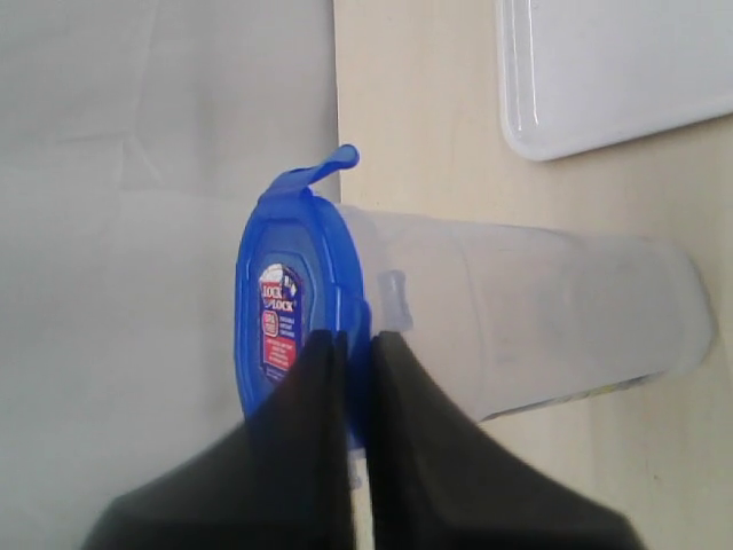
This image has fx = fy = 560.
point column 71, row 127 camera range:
42.2 centimetres
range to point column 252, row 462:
6.6 centimetres
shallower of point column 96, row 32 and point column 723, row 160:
point column 723, row 160
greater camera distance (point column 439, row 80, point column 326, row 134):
point column 326, row 134
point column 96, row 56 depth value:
43.4 centimetres
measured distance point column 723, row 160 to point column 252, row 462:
23.8 centimetres
